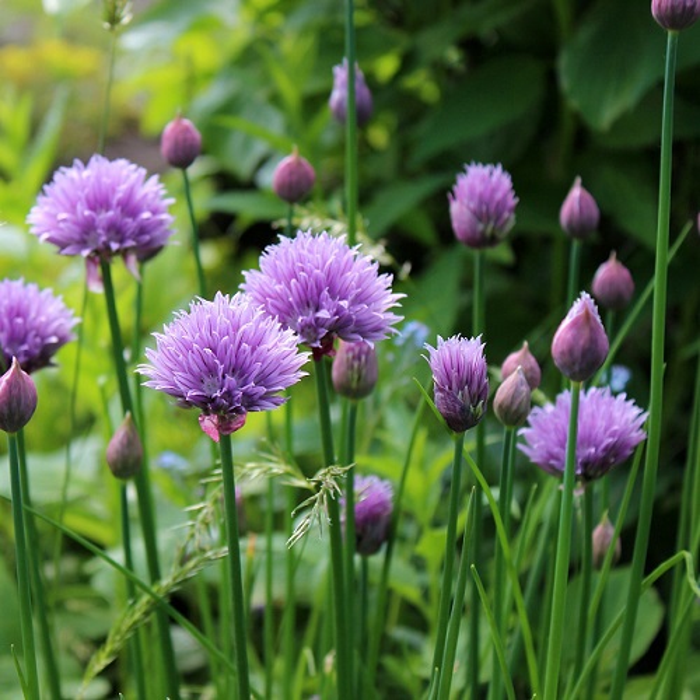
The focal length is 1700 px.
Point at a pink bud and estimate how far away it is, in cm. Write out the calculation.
Location: (578, 212)
Endpoints: (578, 178), (580, 240)
Size in the image = √((580 - 578)² + (240 - 178)²) = 62 px
Real size ≈ 1.7 cm
Distance from the camera = focal length × real size / size in the image = 1700 × 1.7 / 62 = 46.6 cm
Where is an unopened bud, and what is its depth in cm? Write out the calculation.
Location: (125, 450)
Endpoints: (122, 478), (128, 413)
Size in the image = √((128 - 122)² + (478 - 413)²) = 65 px
Real size ≈ 1.6 cm
Distance from the camera = focal length × real size / size in the image = 1700 × 1.6 / 65 = 41.8 cm
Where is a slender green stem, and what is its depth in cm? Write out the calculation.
Location: (448, 562)
Endpoints: (437, 685), (459, 433)
Size in the image = √((459 - 437)² + (685 - 433)²) = 253 px
Real size ≈ 5.7 cm
Distance from the camera = focal length × real size / size in the image = 1700 × 5.7 / 253 = 38.3 cm
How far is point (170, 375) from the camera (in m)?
0.353
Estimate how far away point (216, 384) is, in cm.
35.0
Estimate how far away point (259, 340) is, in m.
0.353
